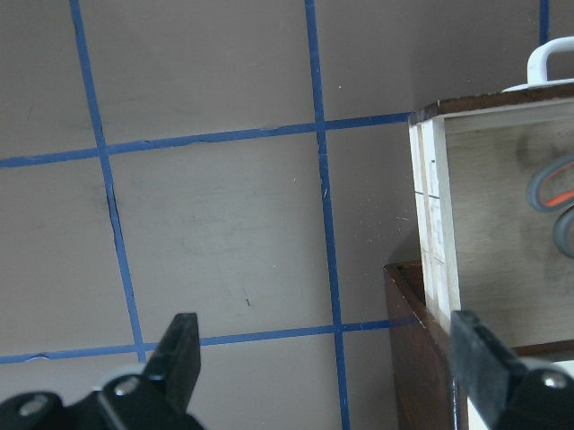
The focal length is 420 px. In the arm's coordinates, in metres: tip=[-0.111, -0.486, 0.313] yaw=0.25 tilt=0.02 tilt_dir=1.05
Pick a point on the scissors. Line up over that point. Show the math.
Scissors: at (533, 199)
Spot straight below the gripper: (306, 196)
Offset right in the picture ≈ 0.182 m
Offset up in the picture ≈ 0.012 m
Picture right, in the arm's axes = (cos(yaw), sin(yaw)) = (cos(0.25), sin(0.25)) = (0.969, 0.247)
Picture up, in the arm's axes = (-sin(yaw), cos(yaw)) = (-0.247, 0.969)
Move = offset right × picture right + offset up × picture up = 0.182 × (0.969, 0.247) + 0.012 × (-0.247, 0.969) = (0.173, 0.057) m
Target = tip + move = (-0.111, -0.486) + (0.173, 0.057) = (0.062, -0.429) m
Length of the move = √(0.173² + 0.057²) = 0.182 m
Lined up to begin with (within 0.02 m)? 0.182 ≥ 0.02, so no
